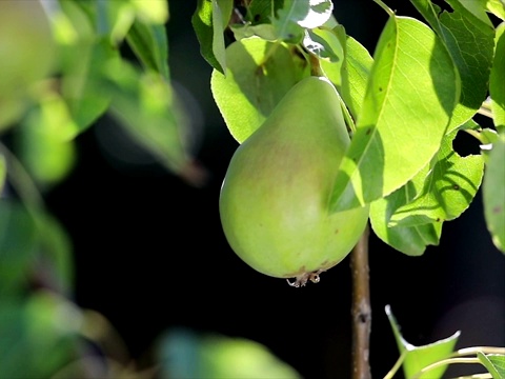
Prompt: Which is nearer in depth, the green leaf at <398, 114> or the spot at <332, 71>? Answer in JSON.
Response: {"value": "green leaf at <398, 114>"}

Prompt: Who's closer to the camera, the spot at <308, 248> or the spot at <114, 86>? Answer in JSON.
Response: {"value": "spot at <114, 86>"}

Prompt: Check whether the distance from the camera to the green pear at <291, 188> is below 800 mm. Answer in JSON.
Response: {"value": true}

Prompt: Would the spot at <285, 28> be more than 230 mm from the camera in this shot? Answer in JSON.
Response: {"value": true}

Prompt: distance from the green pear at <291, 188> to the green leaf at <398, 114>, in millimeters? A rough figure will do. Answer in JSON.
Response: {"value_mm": 55}

